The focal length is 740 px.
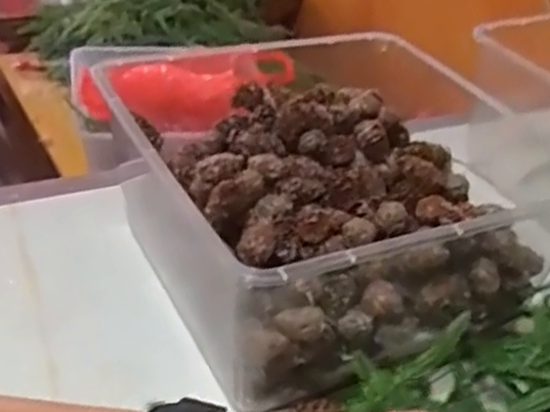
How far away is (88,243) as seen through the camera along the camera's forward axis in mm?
671

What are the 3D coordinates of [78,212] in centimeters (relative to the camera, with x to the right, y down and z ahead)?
(-18.0, 0.6, 67.3)

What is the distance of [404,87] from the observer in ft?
4.75

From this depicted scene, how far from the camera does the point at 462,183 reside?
604 millimetres

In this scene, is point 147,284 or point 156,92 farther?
point 156,92

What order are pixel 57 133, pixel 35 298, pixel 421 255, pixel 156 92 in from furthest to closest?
1. pixel 57 133
2. pixel 156 92
3. pixel 35 298
4. pixel 421 255

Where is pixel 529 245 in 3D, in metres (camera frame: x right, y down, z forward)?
(0.194, 0.031, 0.566)

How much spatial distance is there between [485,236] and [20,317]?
0.42 metres

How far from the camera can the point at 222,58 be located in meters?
1.17

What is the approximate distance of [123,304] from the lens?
694 mm

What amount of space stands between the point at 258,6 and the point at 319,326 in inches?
62.82

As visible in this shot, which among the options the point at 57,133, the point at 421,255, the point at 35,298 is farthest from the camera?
the point at 57,133

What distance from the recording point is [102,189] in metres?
0.71

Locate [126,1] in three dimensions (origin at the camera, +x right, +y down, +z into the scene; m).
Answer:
(-0.281, -0.386, 1.410)

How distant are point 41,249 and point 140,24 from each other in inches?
33.46

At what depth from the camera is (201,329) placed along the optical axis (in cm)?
54.2

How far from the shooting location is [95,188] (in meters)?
0.72

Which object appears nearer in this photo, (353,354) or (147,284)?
(353,354)

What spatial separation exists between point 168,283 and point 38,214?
0.17m

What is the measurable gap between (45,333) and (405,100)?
3.181 feet

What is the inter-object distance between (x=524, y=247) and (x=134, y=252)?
1.122 feet

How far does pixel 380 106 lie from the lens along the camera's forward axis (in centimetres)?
66.3

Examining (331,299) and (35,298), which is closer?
(331,299)
